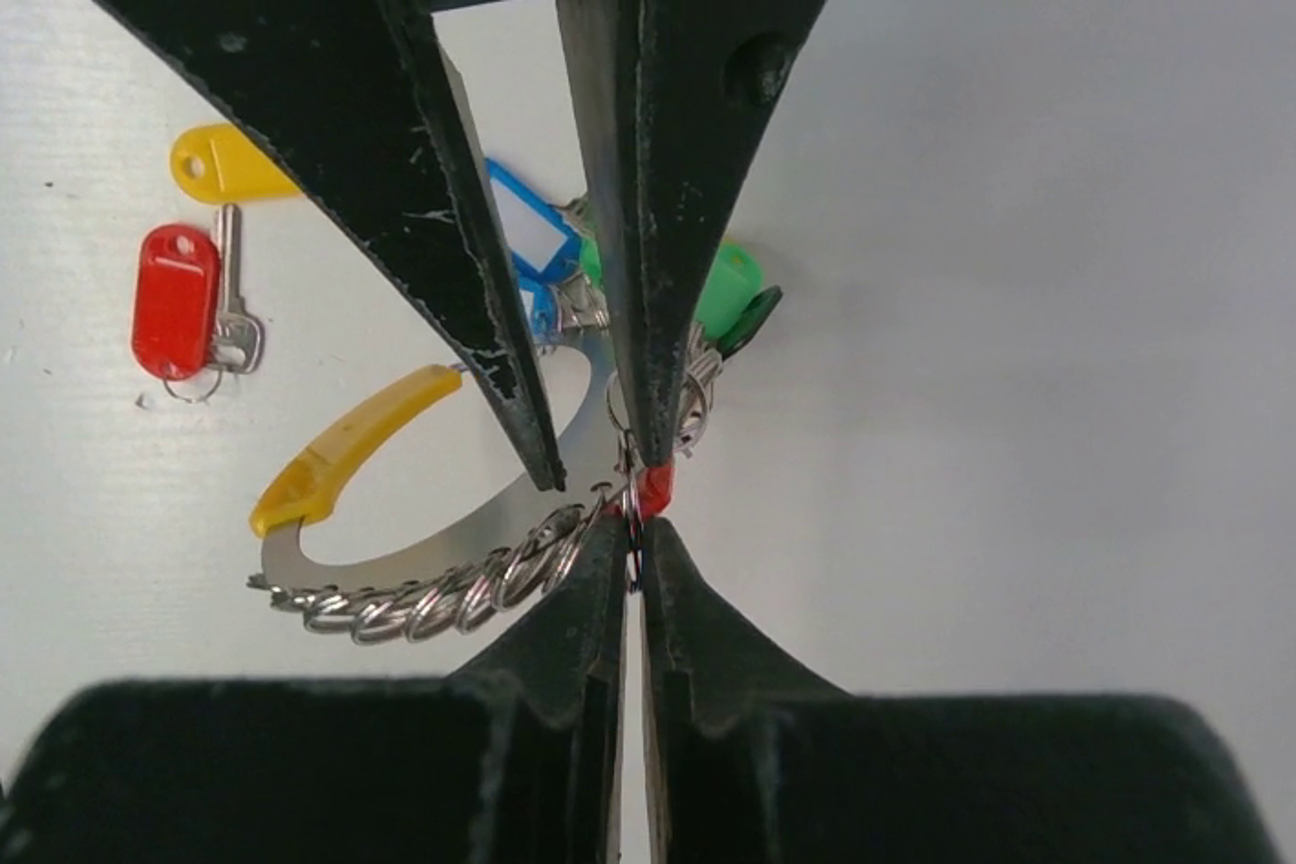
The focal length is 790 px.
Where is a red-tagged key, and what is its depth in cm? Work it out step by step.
Location: (170, 329)
Edge pixels: (168, 379), (184, 225)
Span in pixels = √((184 − 168)² + (379 − 225)²) = 155 px
True span ≈ 4.9 cm
Distance = focal length × true span / span in pixels = 790 × 4.9 / 155 = 25.0 cm
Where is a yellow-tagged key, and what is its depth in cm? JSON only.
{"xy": [223, 172], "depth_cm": 23.2}
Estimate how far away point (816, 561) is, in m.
0.315
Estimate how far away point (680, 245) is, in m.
0.099
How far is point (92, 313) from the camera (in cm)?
24.2
